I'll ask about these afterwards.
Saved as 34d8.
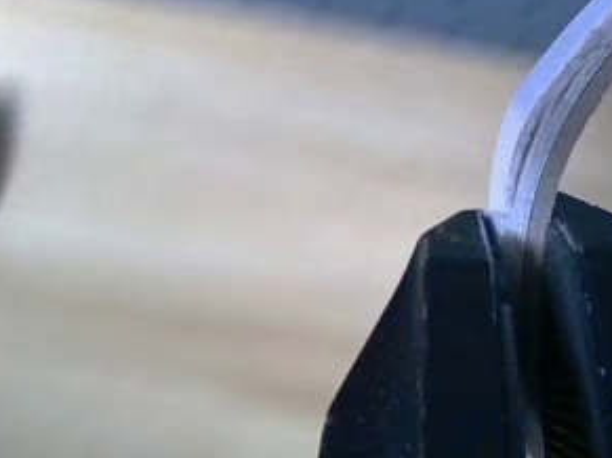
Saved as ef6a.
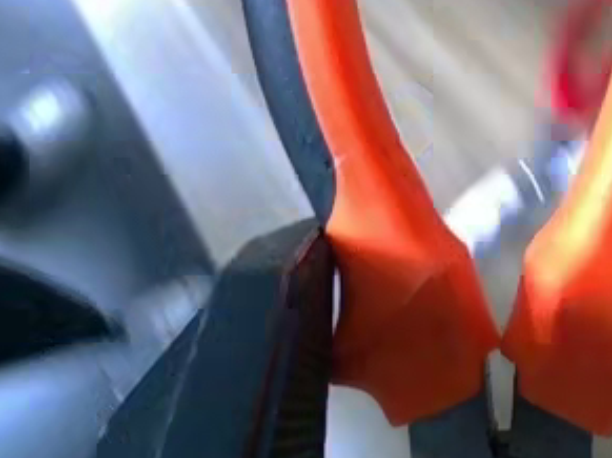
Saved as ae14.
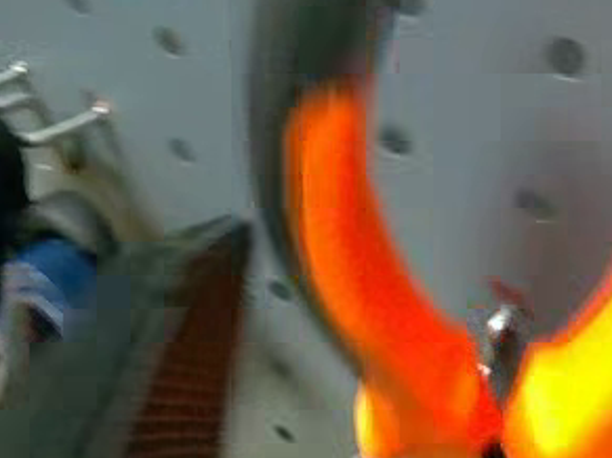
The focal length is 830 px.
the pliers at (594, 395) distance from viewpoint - 10 cm
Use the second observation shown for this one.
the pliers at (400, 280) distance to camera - 9 cm
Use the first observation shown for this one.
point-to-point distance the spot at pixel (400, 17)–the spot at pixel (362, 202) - 7 cm
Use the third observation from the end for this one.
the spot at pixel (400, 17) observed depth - 30 cm
